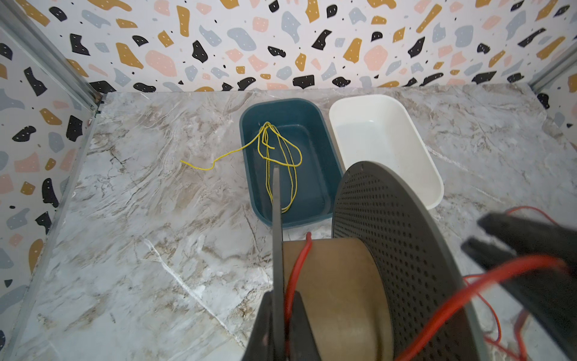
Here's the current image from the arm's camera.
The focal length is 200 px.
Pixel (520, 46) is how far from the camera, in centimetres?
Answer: 48.9 centimetres.
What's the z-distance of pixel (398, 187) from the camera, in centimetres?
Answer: 10.7 centimetres.
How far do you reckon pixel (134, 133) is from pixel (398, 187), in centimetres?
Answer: 53.0 centimetres.
